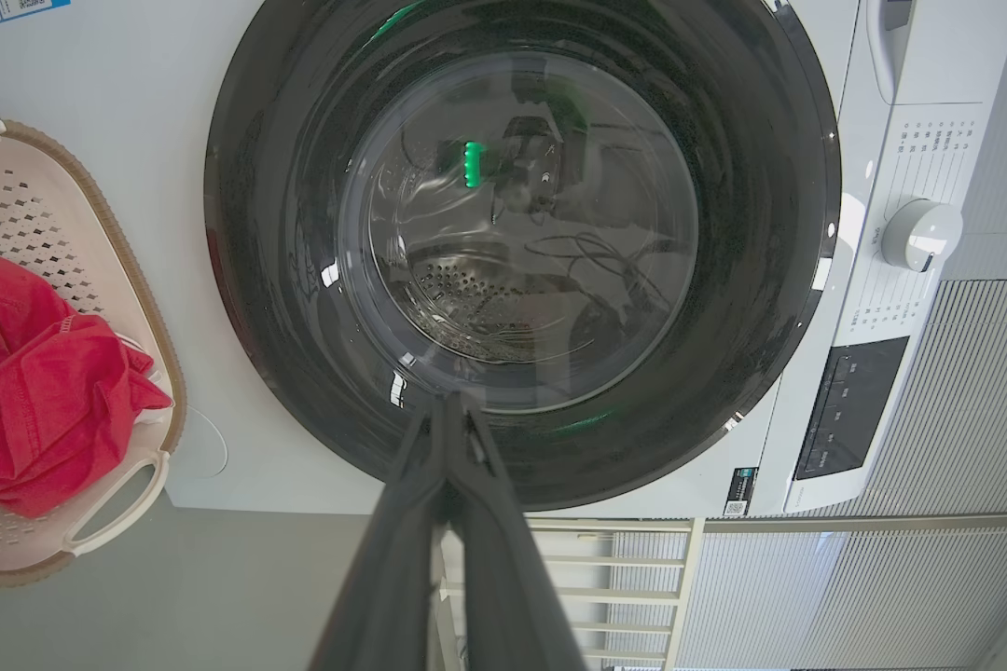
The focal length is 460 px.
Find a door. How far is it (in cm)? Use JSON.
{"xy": [274, 308], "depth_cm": 36.8}
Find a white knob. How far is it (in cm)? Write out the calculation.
Location: (919, 234)
Opposite edges: (912, 271), (930, 200)
Size in pixels = √((930 − 912)² + (271 − 200)²) = 73 px
Real size ≈ 5.1 cm
Depth = focal length × real size / size in pixels = 460 × 5.1 / 73 = 32.1 cm
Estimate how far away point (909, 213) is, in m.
0.314
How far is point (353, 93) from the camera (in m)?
0.315
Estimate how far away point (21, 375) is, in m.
0.281
